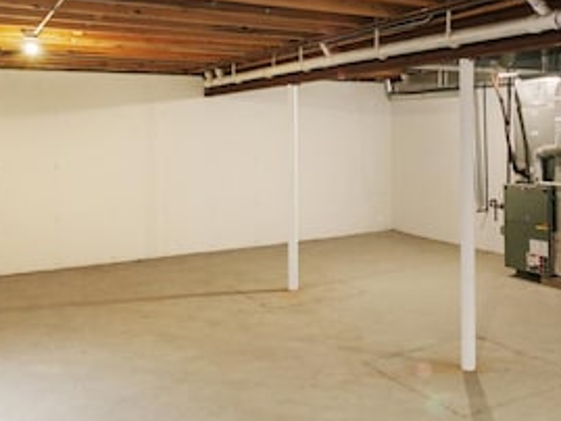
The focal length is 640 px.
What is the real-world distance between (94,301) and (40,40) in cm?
218

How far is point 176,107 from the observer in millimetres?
7686

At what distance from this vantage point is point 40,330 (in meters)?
4.96

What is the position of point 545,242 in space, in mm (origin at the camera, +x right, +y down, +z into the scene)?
(2370, 291, 5421)

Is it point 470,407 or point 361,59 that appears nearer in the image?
point 470,407

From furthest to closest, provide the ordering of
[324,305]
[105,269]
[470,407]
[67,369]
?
[105,269]
[324,305]
[67,369]
[470,407]

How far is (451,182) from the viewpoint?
7756 millimetres

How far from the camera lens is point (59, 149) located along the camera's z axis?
23.7 ft

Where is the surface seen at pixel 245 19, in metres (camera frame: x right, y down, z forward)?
(-0.20, -1.16, 3.90)

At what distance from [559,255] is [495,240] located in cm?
175

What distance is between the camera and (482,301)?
5.09m

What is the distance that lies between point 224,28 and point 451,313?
8.78ft

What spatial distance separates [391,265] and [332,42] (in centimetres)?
280

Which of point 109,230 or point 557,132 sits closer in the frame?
point 557,132

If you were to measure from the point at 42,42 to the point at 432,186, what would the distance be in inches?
192

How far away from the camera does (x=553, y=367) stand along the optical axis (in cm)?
355

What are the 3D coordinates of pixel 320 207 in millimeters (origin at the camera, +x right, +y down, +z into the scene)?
(564, -48, 8514)

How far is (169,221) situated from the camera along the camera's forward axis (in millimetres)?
7777

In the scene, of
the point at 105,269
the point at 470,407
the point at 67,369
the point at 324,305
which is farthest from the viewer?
the point at 105,269

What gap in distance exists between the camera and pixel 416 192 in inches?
331

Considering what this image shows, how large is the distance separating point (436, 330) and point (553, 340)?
79 cm

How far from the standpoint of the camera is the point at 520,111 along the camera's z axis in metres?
5.85

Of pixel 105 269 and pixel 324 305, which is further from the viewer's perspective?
pixel 105 269
